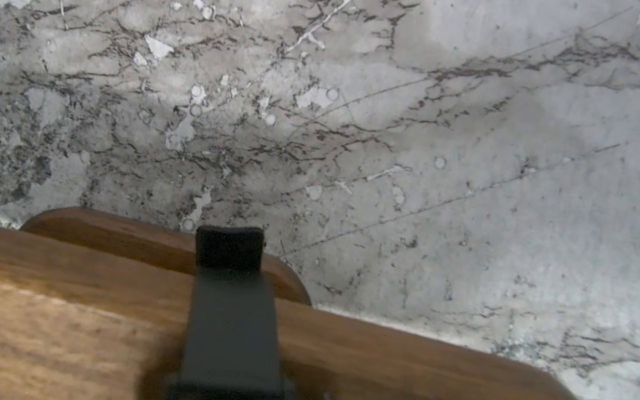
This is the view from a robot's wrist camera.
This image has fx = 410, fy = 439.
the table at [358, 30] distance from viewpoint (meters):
0.188
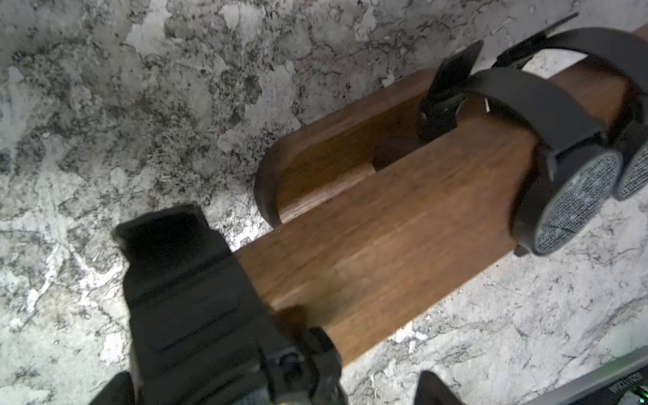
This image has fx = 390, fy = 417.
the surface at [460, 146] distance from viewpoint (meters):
0.125
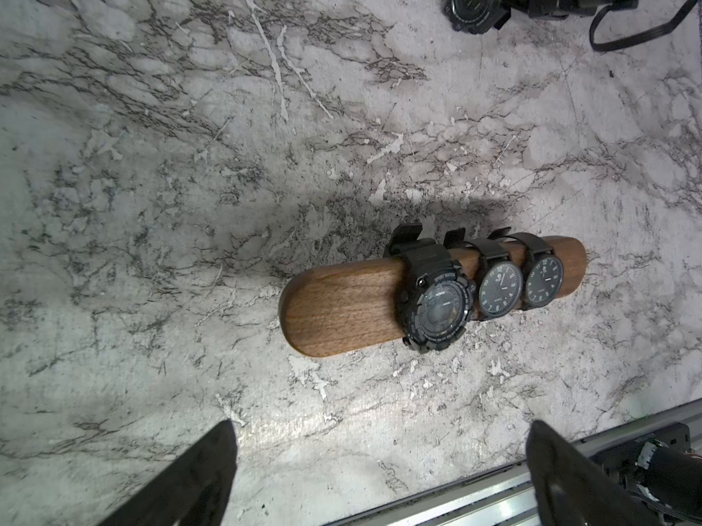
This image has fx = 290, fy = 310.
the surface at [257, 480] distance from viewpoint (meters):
0.229
